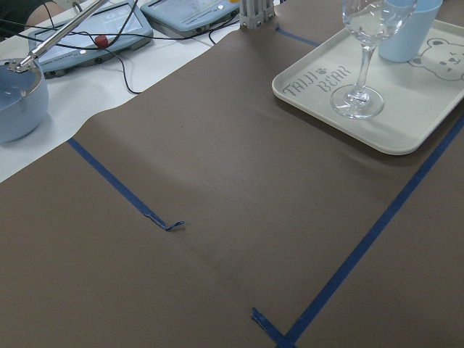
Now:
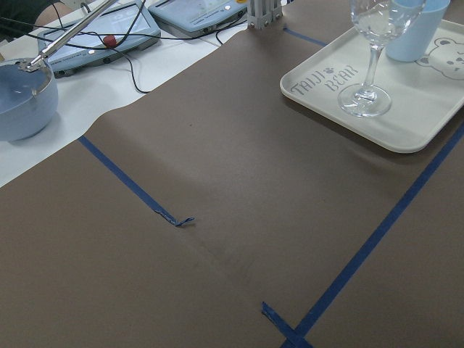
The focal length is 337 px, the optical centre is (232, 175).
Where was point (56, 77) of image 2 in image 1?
[46, 77]
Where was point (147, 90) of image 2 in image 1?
[139, 91]
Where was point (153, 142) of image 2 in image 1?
[143, 144]
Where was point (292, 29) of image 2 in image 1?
[285, 29]
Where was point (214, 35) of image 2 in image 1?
[207, 35]
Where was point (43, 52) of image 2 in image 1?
[32, 53]
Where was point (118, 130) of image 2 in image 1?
[108, 132]
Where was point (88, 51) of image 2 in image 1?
[79, 51]
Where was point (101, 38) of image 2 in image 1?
[93, 38]
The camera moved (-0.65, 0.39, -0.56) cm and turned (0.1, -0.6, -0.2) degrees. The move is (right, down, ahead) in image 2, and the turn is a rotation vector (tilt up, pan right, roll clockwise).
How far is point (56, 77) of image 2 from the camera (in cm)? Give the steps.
Match in image 1: (46, 77)
Lens distortion: small
Corrected for the turn = (46, 77) rotated by (-0.1, 0.6, 0.2) degrees = (51, 78)
Parallax in x = 51 - 56 = -5 px, too small to triangulate
Depth by eye ~ 78.6 cm
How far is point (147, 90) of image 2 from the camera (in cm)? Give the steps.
Match in image 1: (139, 91)
Lens distortion: small
Corrected for the turn = (139, 91) rotated by (-0.1, 0.6, 0.2) degrees = (143, 92)
Parallax in x = 143 - 147 = -4 px, too small to triangulate
Depth by eye ~ 72.1 cm
